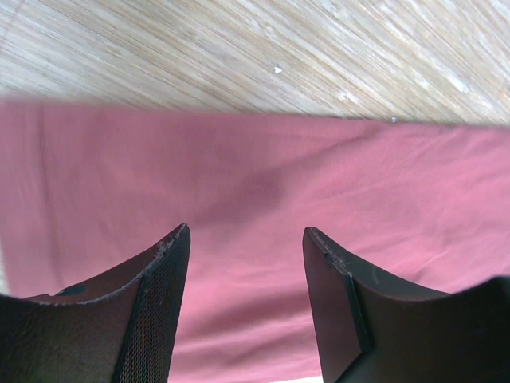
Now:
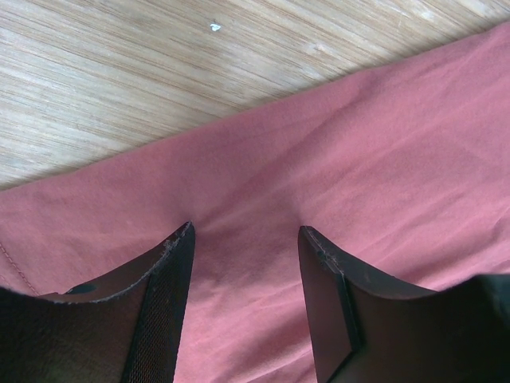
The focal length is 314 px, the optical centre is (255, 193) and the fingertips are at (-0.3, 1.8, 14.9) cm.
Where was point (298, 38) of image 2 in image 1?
[334, 87]
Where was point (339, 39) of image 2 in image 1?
[363, 92]
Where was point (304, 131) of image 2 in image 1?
[320, 145]
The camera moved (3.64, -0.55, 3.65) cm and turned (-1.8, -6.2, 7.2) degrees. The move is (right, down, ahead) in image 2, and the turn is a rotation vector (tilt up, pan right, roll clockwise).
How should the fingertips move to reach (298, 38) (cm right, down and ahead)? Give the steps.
Same point in image 1: (334, 87)
Lens distortion: small
With the camera's turn undone = (334, 87) rotated by (1.8, 6.2, -7.2) degrees = (357, 61)
Parallax in x = 357 − 298 = 59 px
Pixels from centre = 357 − 255 = 102 px
Depth = (focal length × move right − pixels from centre × move ahead) ÷ parallax = (314 × 3.64 − 102 × 3.65) ÷ 59 = (1142.96 − 372.3) ÷ 59 = 770.66 ÷ 59 = 13.1 cm
Right of the camera = (x − centre x) × depth ÷ focal length = (298 − 255) × 13.1 ÷ 314 = 1.8 cm
Down from the camera = (y − centre y) × depth ÷ focal length = (38 − 193) × 13.1 ÷ 314 = -6.5 cm
From the fingertips = (right, down, depth) − fingertips = (1.8, -6.5, 13.1) − (-0.3, 1.8, 14.9) = (2.1, -8.3, -1.8) cm
Would closing now pinch that exact spot? no
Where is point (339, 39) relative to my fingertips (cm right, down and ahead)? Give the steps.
Same point in image 1: (363, 92)
Lens distortion: small
With the camera's turn undone = (363, 92) rotated by (1.8, 6.2, -7.2) degrees = (389, 61)
Parallax in x = 389 − 339 = 50 px
Pixels from centre = 389 − 255 = 134 px
Depth = (focal length × move right − pixels from centre × move ahead) ÷ parallax = (314 × 3.64 − 134 × 3.65) ÷ 50 = (1142.96 − 489.1) ÷ 50 = 653.86 ÷ 50 = 13.1 cm
Right of the camera = (x − centre x) × depth ÷ focal length = (339 − 255) × 13.1 ÷ 314 = 3.5 cm
Down from the camera = (y − centre y) × depth ÷ focal length = (39 − 193) × 13.1 ÷ 314 = -6.4 cm
From the fingertips = (right, down, depth) − fingertips = (3.5, -6.4, 13.1) − (-0.3, 1.8, 14.9) = (3.8, -8.2, -1.8) cm
Would closing now pinch that exact spot? no
